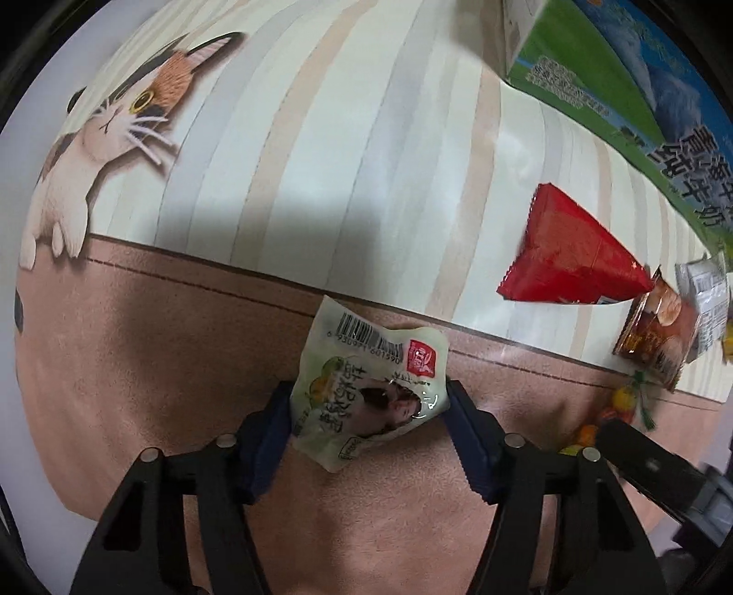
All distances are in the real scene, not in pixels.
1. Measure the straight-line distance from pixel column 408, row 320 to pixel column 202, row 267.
approx. 3.5 inches
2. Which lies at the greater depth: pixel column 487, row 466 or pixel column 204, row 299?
pixel column 204, row 299
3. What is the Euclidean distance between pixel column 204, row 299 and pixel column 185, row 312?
approx. 0.5 inches
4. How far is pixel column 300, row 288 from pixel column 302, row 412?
approx. 1.9 inches
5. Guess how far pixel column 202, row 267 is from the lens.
approx. 4.0 inches
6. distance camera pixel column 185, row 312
approx. 4.1 inches
